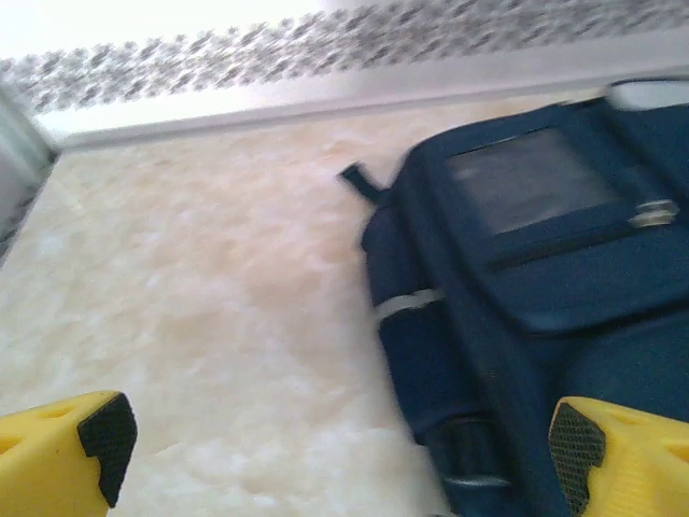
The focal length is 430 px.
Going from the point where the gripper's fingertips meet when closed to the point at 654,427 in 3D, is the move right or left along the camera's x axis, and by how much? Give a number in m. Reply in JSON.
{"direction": "right", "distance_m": 0.056}

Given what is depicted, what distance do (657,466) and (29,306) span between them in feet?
1.565

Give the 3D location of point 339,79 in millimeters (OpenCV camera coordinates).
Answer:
(3, -222, 514)

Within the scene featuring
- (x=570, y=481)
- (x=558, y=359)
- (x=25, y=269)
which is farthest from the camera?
(x=25, y=269)

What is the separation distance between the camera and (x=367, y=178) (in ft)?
1.442

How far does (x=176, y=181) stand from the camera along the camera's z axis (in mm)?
479

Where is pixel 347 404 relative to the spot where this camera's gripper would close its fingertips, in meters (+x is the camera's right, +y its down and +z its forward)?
(0.006, 0.070, 0.215)

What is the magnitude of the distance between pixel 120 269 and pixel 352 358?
0.247 meters

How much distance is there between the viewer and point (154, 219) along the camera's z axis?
0.447 metres

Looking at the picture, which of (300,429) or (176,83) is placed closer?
(300,429)

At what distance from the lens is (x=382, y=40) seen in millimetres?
482

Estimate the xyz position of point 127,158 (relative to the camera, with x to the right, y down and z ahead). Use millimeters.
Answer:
(-257, -126, 515)

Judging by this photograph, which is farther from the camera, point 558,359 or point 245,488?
point 245,488

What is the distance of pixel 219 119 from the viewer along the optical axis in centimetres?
53.7

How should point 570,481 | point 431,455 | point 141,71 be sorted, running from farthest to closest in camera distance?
point 141,71 → point 431,455 → point 570,481

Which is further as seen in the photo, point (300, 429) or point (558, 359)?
point (300, 429)

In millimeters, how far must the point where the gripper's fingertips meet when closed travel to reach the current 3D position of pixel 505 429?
140

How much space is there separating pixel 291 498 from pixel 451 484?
117 millimetres

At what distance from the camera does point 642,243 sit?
226 millimetres

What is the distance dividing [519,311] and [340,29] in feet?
1.282

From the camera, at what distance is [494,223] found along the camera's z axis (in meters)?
0.259

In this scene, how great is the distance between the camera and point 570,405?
8.7 centimetres

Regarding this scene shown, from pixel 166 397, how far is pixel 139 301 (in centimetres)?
10.3

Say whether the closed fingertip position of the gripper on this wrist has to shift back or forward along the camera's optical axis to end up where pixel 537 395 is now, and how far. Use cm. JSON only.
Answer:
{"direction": "forward", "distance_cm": 10.3}

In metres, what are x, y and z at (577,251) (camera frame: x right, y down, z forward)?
(0.133, -0.006, 0.232)

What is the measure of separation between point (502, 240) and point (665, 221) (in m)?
0.086

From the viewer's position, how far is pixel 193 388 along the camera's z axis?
33.1 cm
